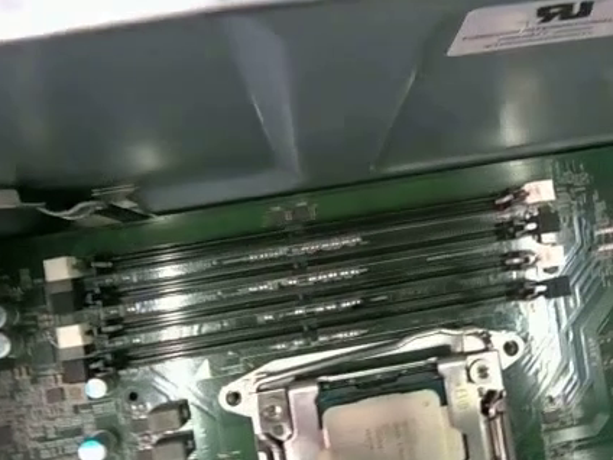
**Say whether the spot at pixel (479,106) sits closer to the lens than the spot at pixel (39,334) does.
A: Yes
B: No**
A

**What's the distance to the closed cpu cover located at (284,457) from the camera position?
A: 88 mm
B: 181 mm**
B

**Using depth, how far is the spot at pixel (336,339) from the closed cpu cover located at (284,457)?
A: 63 mm
B: 27 mm
C: 42 mm
D: 18 mm**
C

**What's the distance from my viewpoint to the spot at pixel (479,333)?
A: 185 mm
B: 368 mm**
A

**Find the depth of the spot at pixel (217,439).
A: 187 mm
B: 126 mm
C: 412 mm
D: 278 mm**
A

**Looking at this photo, what's the depth of the spot at pixel (337,431)?
A: 289 mm
B: 179 mm
C: 111 mm**
B

**The spot at pixel (597,443) closer than 300 mm to the lens?
A: No
B: Yes**
B

**If I'm looking through this camera, how far away is the spot at pixel (336,339)?
A: 188 mm
B: 321 mm
C: 930 mm
D: 546 mm**
A

